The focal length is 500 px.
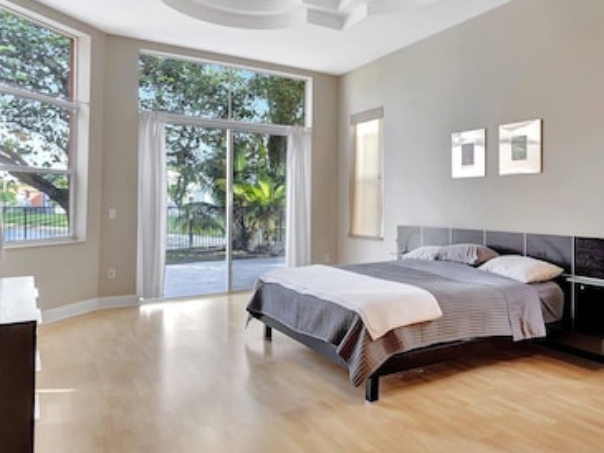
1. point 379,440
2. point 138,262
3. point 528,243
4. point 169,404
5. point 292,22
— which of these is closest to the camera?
point 379,440

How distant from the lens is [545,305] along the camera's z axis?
11.7ft

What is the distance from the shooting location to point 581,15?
3.60 m

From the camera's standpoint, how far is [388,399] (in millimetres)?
3098

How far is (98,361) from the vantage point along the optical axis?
412 centimetres

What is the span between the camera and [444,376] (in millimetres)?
3454

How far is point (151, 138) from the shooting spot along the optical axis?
20.3 feet

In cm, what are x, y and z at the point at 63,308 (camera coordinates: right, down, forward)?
(-235, 81, 563)

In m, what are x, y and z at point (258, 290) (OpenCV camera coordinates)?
(-0.33, 0.52, 4.34)

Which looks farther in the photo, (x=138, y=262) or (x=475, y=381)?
(x=138, y=262)

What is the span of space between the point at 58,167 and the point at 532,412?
5088mm

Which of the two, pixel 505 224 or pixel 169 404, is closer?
pixel 169 404

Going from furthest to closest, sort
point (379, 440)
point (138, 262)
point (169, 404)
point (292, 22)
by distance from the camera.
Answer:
point (138, 262)
point (292, 22)
point (169, 404)
point (379, 440)

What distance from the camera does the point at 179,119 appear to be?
633 cm

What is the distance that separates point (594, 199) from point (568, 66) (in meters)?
1.13

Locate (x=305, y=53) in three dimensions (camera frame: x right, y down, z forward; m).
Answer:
(0.07, -2.17, 6.21)

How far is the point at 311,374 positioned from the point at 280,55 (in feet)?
13.9

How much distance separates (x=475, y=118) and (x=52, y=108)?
170 inches

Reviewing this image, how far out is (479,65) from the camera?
15.3 feet

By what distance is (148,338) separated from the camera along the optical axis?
4.76m

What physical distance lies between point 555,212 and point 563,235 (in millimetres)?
227

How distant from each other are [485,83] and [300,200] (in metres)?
3.20

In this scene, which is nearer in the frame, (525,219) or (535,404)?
(535,404)
